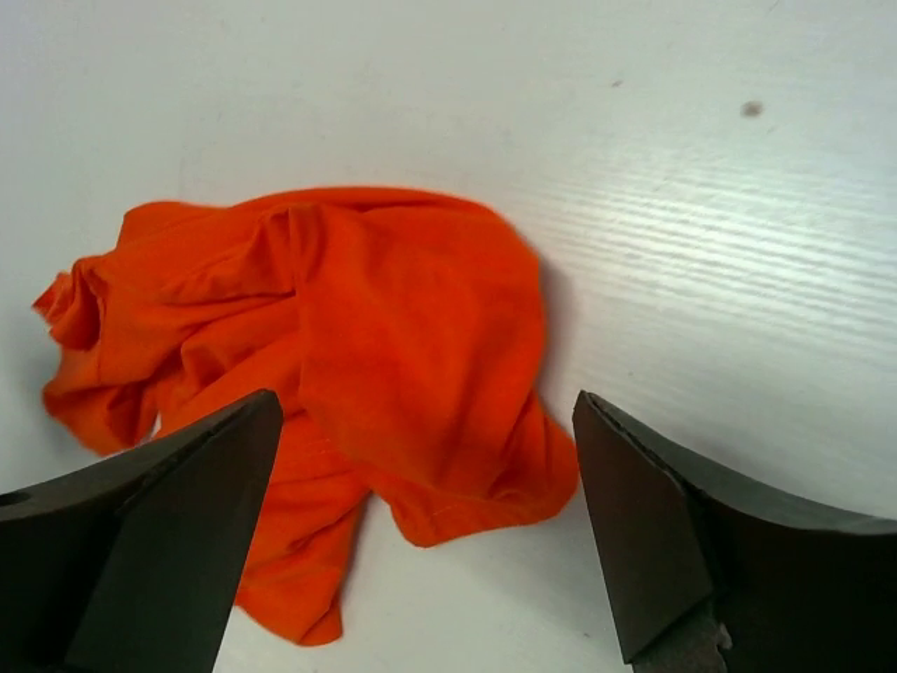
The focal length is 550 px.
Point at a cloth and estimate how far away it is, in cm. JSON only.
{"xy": [381, 307], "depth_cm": 25.3}
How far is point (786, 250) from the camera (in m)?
0.21
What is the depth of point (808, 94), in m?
0.20
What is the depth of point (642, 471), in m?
0.10
